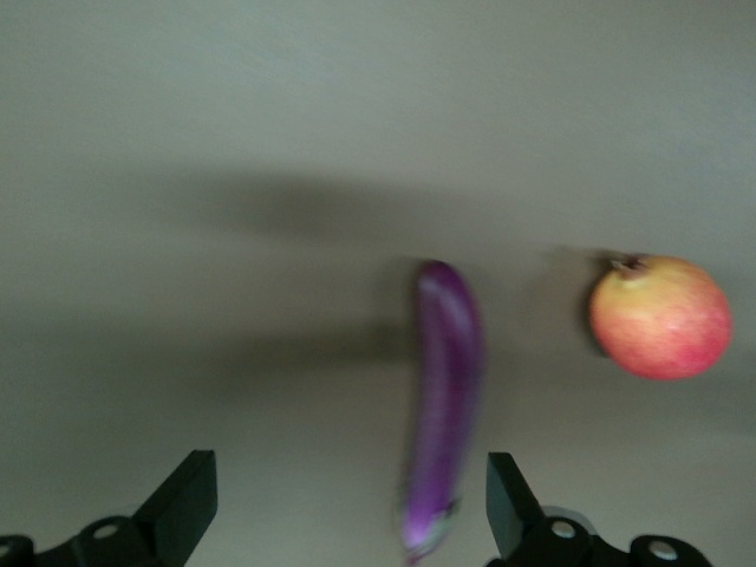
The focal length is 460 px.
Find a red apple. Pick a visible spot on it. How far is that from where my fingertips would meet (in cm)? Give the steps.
Where the fingertips would meet: pixel (352, 461), depth: about 16.4 cm
Red apple: pixel (659, 318), depth: about 27.4 cm
Ahead = object depth - fingertip depth = 27.4 - 16.4 = 11.0 cm
Right of the fingertips: about 17.8 cm
Down from the fingertips: about -4.4 cm
Distance = sqrt(ahead^2 + right^2 + down^2) = sqrt(11.0^2 + 17.8^2 + (-4.4)^2) = 21.4 cm
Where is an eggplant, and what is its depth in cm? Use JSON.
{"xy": [444, 403], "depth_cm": 29.2}
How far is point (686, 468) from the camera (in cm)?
39.7
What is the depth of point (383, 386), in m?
0.318
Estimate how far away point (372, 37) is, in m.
0.247
